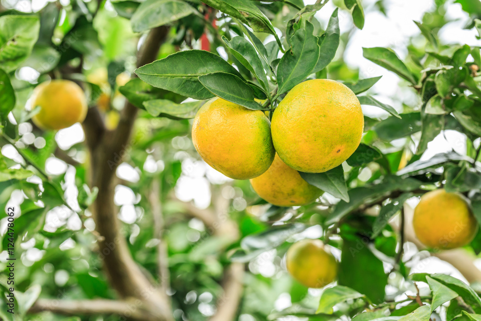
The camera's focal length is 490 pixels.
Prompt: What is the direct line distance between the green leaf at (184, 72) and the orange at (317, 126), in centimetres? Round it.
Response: 11

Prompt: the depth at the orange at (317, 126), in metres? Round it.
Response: 0.36

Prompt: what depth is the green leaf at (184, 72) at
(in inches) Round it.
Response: 15

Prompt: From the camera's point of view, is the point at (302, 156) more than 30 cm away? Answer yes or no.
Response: yes

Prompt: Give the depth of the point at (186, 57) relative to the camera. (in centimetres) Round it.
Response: 38

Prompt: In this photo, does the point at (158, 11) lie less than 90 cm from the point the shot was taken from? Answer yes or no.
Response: yes

